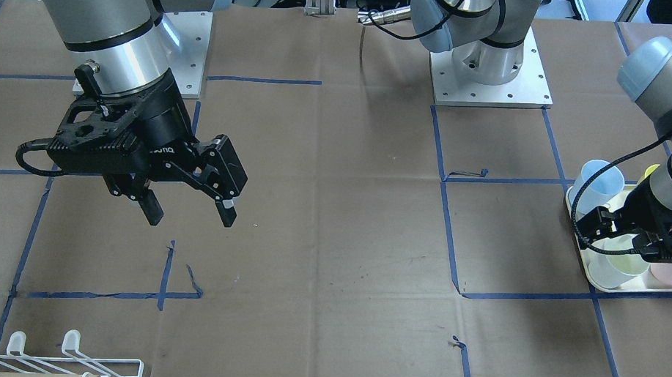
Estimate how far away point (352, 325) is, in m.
0.832
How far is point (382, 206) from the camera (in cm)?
94.5
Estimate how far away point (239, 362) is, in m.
0.795
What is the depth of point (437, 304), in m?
0.857
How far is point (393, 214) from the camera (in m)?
0.942
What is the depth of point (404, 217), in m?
0.941
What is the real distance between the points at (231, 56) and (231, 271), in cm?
51.6
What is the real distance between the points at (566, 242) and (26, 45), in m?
1.184
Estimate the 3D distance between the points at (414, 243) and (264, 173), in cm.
31.4
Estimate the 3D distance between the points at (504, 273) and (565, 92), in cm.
47.2
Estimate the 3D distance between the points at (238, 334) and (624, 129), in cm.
87.1
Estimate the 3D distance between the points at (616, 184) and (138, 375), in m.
0.857
